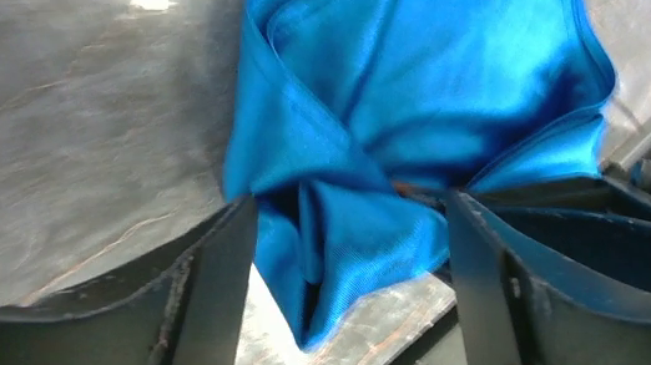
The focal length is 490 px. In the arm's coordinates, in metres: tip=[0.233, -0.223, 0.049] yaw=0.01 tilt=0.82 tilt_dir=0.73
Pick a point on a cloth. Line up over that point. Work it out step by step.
Cloth: at (422, 50)
Where the gripper would land: (313, 183)
Error right in the picture ≈ 0.071 m
Error up in the picture ≈ 0.033 m
Picture right, in the arm's axes = (cos(yaw), sin(yaw)) = (cos(0.01), sin(0.01)) = (1.000, 0.010)
Picture up, in the arm's axes = (-sin(yaw), cos(yaw)) = (-0.010, 1.000)
Move = error right * picture right + error up * picture up = 0.071 * (1.000, 0.010) + 0.033 * (-0.010, 1.000) = (0.071, 0.034) m
New position = tip + move = (0.233, -0.223) + (0.071, 0.034) = (0.304, -0.189) m
Distance to move = sqrt(0.071^2 + 0.034^2) = 0.079 m
Lined up before moving (within 0.02 m)? 0.079 >= 0.02, so no
